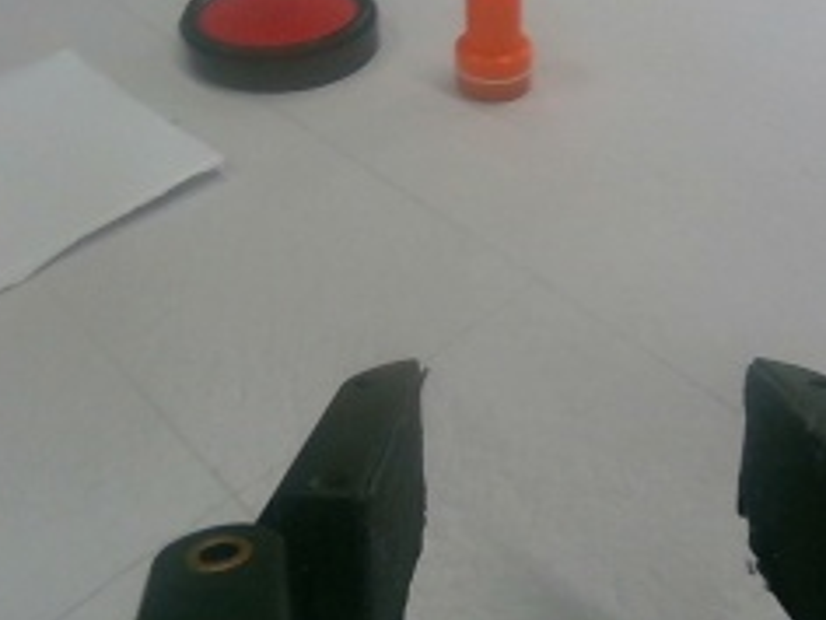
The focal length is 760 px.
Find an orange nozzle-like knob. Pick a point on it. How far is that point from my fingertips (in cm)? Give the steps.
Where the fingertips would meet: at (576, 436), depth: about 11.2 cm
Orange nozzle-like knob: at (495, 50), depth: about 24.4 cm
Forward = object depth - fingertip depth = 24.4 - 11.2 = 13.2 cm
Right of the fingertips: about -1.5 cm
Down from the fingertips: about -11.4 cm
Distance = sqrt(forward^2 + right^2 + down^2) = sqrt(13.2^2 + (-1.5)^2 + (-11.4)^2) = 17.5 cm
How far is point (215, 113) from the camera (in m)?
0.248
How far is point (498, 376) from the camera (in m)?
0.177
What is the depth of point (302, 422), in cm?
16.7
